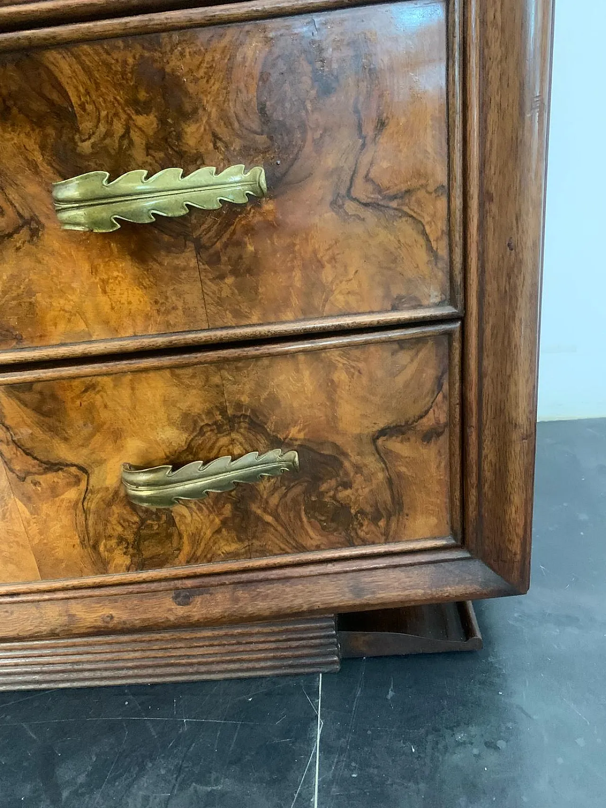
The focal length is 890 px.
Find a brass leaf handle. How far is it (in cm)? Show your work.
Location: (149, 195)
Edge pixels: (56, 206), (264, 182)
Apparent size = sqrt((264 - 56)^2 + (206 - 182)^2) = 209 px
Physical size: about 14.3 cm
Distance from the camera = focal length * physical size / apparent size = 890 * 14.3 / 209 = 60.9 cm
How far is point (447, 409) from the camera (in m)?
0.70
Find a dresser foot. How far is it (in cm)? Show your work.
Location: (410, 631)
Edge pixels: (338, 636), (477, 626)
Apparent size = sqrt((477 - 338)^2 + (636 - 626)^2) = 139 px
Physical size: about 12.5 cm
Distance from the camera = focal length * physical size / apparent size = 890 * 12.5 / 139 = 80.0 cm
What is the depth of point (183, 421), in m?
0.69
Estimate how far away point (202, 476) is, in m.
0.69
